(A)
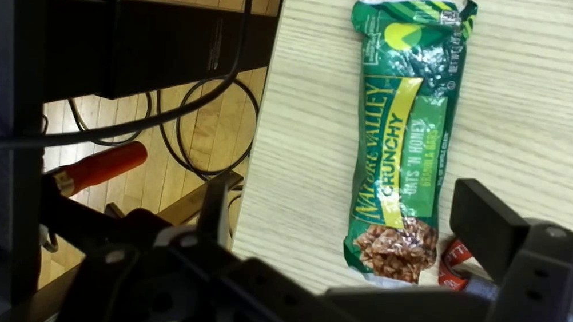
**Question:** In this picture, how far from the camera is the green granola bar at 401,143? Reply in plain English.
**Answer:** Its depth is about 7.1 inches.

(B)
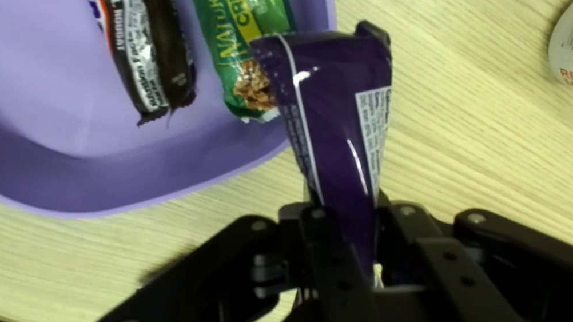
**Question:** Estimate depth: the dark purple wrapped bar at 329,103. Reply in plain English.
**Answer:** Around 4.9 inches.

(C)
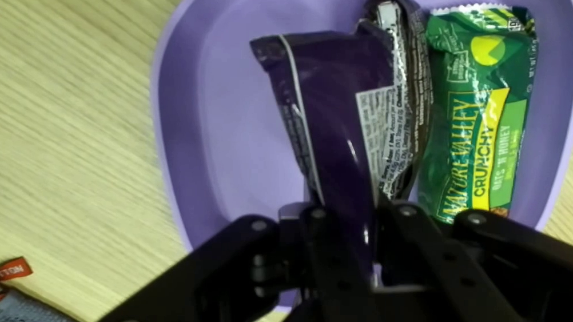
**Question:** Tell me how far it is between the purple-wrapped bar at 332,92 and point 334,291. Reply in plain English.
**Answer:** 2.4 inches

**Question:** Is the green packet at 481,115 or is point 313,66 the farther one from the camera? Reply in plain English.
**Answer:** The farther one is the green packet at 481,115.

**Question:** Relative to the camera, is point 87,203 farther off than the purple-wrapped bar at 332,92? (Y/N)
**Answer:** Y.

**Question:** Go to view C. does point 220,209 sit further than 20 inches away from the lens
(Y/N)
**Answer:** N.

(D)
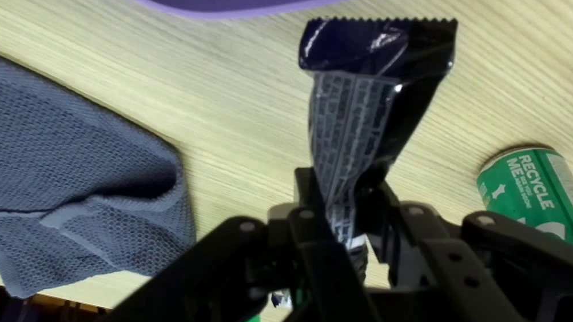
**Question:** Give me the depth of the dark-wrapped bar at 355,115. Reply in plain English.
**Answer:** Around 5.1 inches.

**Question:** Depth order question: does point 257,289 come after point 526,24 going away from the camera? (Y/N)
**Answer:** N.

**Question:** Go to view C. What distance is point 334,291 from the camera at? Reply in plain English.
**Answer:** 3.4 inches, roughly.

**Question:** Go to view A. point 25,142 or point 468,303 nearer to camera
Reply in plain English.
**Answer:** Should be point 468,303.

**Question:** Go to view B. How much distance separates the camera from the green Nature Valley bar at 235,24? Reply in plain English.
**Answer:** Its depth is about 6.6 inches.

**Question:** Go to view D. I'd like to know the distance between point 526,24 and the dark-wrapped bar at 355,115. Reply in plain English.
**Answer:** Around 5.9 inches.

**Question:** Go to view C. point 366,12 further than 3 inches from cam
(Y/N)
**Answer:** Y.

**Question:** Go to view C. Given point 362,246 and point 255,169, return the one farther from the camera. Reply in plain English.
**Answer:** The farther one is point 255,169.

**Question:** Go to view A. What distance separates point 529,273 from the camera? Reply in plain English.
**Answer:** I'd say 3.6 inches.

